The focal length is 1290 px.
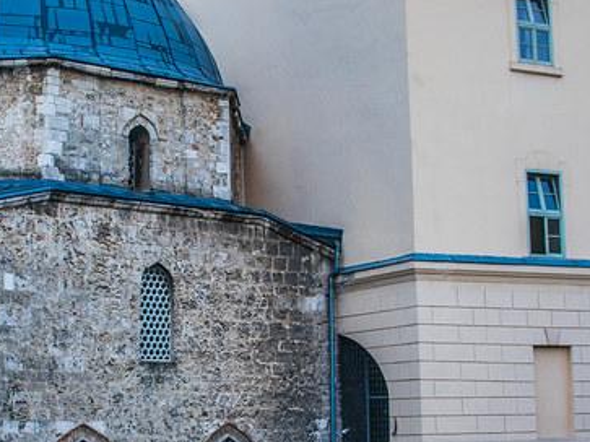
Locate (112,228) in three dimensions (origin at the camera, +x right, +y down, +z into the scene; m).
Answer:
(-3.11, 0.12, 21.83)

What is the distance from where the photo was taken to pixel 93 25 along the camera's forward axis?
2554cm

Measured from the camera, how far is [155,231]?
22.3 metres

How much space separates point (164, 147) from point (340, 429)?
645 cm

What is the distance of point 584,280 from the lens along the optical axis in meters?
24.2

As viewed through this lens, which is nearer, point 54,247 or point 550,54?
point 54,247

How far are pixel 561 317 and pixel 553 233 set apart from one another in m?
1.60

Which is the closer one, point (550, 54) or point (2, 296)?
point (2, 296)

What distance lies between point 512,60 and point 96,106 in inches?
308

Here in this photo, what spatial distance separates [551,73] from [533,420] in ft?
21.2

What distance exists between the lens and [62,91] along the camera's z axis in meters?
23.9

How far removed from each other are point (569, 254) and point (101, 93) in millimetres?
9253

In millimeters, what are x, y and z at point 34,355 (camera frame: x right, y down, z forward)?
(-4181, 2157, 20467)

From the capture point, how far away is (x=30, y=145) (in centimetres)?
2358

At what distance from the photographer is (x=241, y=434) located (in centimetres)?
2274

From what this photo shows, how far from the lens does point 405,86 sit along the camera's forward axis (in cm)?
2332

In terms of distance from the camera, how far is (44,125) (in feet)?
77.5

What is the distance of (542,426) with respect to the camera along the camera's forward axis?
2363cm

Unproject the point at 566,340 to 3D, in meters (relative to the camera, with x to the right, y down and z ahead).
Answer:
(4.89, 2.17, 23.88)

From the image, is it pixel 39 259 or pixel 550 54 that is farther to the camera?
pixel 550 54

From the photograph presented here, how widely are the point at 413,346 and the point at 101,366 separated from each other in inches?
212
